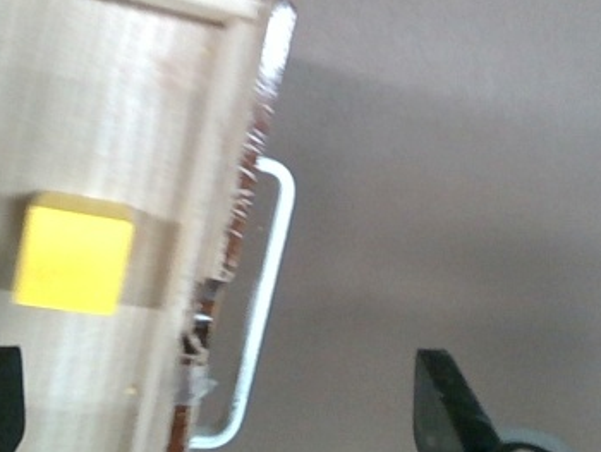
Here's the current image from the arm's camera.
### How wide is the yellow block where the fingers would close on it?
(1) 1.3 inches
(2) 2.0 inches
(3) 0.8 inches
(2)

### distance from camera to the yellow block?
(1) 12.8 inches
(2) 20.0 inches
(1)

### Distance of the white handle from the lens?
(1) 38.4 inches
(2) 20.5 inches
(2)

